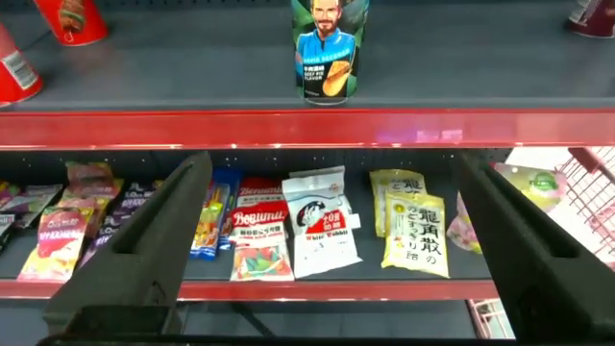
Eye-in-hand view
How far is the dark can near (x=330, y=48) from where the picture was taken? Report lengths in centimetres.

27.6 centimetres

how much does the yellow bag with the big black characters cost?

can't tell, no price is visible

In the actual world, the dark can near (x=330, y=48) is how far from the surface at (x=270, y=81)? Report lengths in centimetres.

10.1 centimetres

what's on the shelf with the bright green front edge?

the shelf edges are red, not green, and they hold bagged sweets and cans.

hey which is further back, the surface at (x=226, y=95) or the surface at (x=377, y=275)

the surface at (x=377, y=275)

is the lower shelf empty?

no, there are bags on it

farther from camera: the surface at (x=142, y=142) than the surface at (x=385, y=55)? True or false?

false

